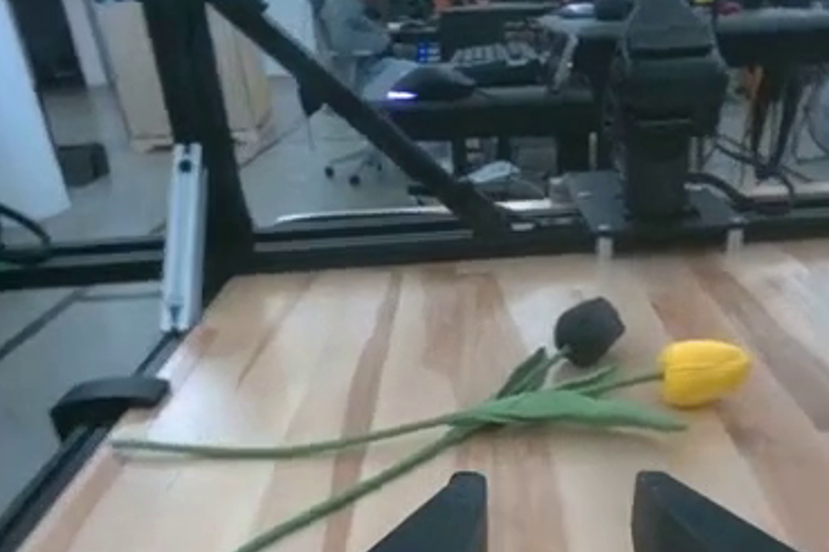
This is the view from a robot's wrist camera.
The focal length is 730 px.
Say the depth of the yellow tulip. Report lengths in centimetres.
36.6 cm
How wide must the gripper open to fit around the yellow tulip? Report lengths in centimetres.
4.3 cm
